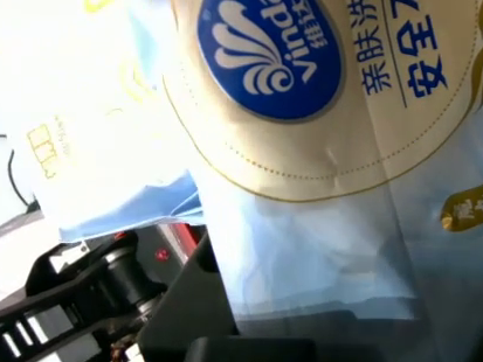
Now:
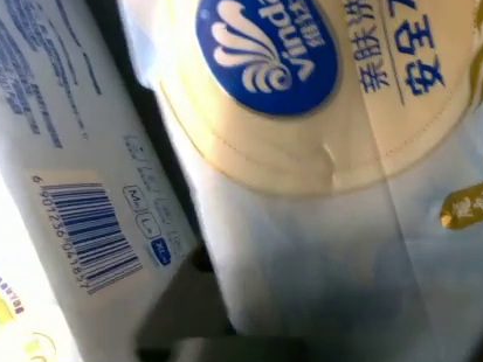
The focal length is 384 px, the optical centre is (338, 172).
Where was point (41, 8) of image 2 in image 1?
out of view
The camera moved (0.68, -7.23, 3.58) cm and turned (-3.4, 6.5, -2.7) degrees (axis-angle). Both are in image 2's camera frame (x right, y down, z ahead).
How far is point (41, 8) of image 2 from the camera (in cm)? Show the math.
Same point in image 1: out of view, so can't triangulate
Estimated depth ≈ 12.0 cm
